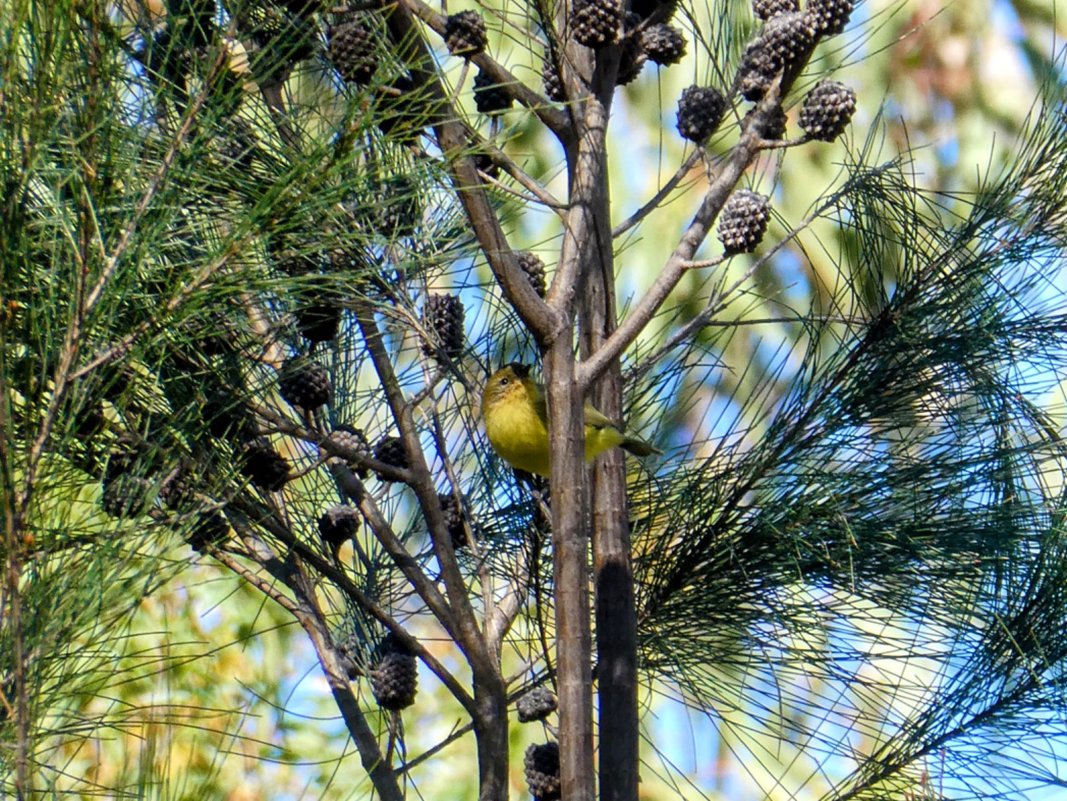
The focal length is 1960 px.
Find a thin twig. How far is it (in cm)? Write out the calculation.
Position in the image: (658, 194)
Endpoints: (612, 237), (702, 150)
Span in the image = sqrt((702 - 612)**2 + (237 - 150)**2) = 125 px
True span ~ 5.4 cm
Distance from the camera = focal length * true span / span in the image = 1960 * 5.4 / 125 = 84.7 cm
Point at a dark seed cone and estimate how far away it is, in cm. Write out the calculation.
Position in the image: (773, 52)
Endpoints: (740, 92), (805, 15)
Span in the image = sqrt((805 - 740)**2 + (92 - 15)**2) = 101 px
True span ~ 4.1 cm
Distance from the camera = focal length * true span / span in the image = 1960 * 4.1 / 101 = 79.6 cm
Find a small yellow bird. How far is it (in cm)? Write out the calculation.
Position in the image: (530, 422)
Endpoints: (481, 403), (660, 452)
Span in the image = sqrt((660 - 481)**2 + (452 - 403)**2) = 186 px
True span ~ 9.3 cm
Distance from the camera = focal length * true span / span in the image = 1960 * 9.3 / 186 = 98.0 cm
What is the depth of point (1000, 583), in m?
0.87
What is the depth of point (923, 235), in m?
0.90
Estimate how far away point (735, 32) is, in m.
0.91
